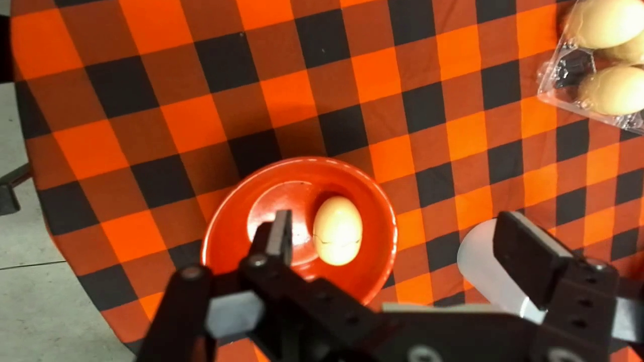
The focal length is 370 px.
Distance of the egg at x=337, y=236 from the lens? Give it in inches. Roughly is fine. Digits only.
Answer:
13
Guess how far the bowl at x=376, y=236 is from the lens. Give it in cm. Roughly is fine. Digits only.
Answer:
34
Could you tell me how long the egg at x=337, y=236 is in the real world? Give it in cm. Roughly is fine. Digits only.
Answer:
6
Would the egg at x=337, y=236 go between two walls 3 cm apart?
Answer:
no
